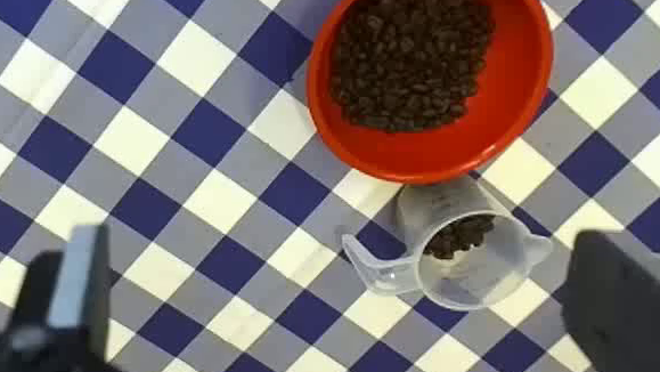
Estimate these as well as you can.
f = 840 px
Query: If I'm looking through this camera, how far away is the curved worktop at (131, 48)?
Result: Depth: 23.1 in.
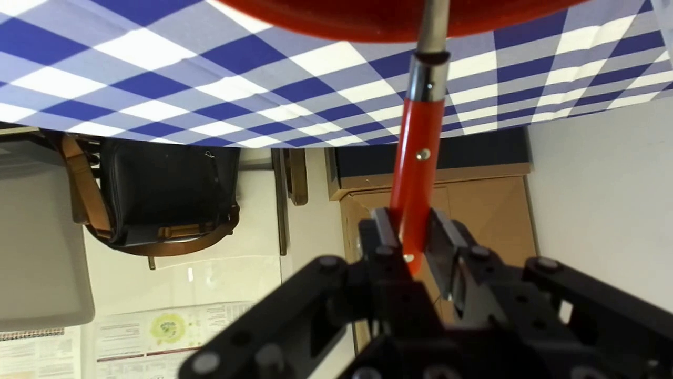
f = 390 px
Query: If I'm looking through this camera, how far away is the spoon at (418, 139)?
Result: Depth: 5.4 in.
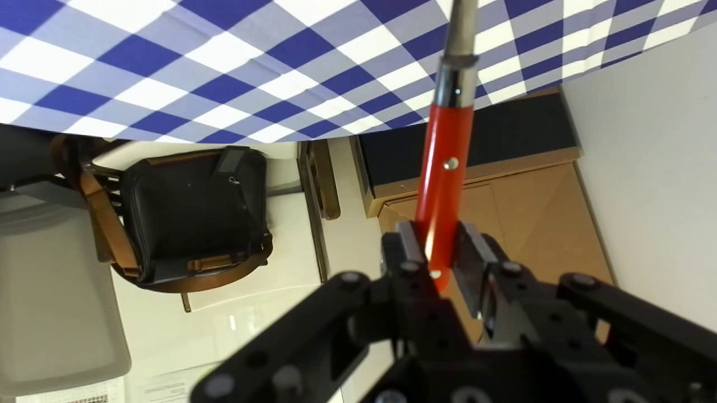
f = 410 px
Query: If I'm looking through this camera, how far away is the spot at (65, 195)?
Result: Depth: 36.2 in.
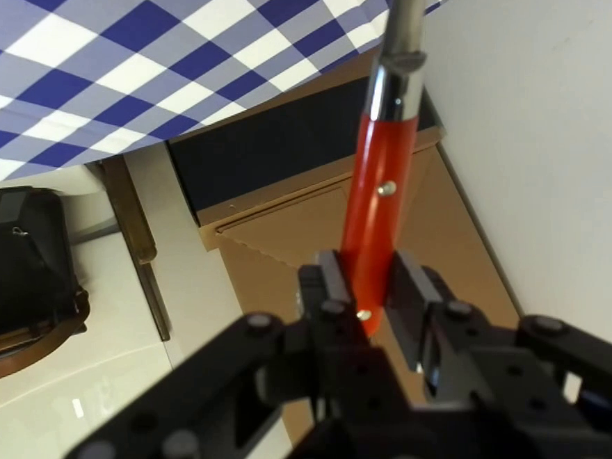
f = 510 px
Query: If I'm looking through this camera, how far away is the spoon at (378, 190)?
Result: Depth: 5.6 in.
